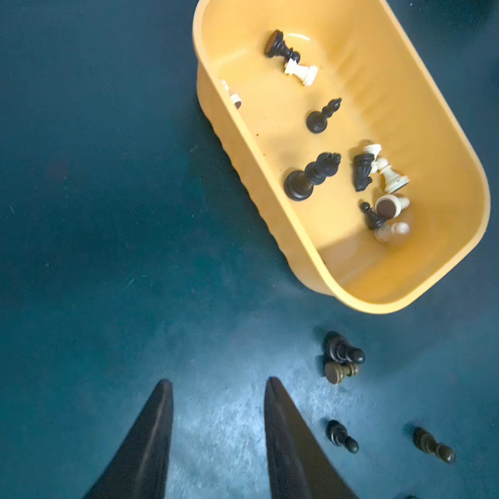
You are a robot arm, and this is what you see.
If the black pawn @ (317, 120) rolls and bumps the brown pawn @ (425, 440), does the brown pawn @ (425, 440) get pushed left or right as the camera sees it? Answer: Right
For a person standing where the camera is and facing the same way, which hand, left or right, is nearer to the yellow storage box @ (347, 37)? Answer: Right
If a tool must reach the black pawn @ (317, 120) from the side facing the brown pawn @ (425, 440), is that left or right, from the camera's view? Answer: Right
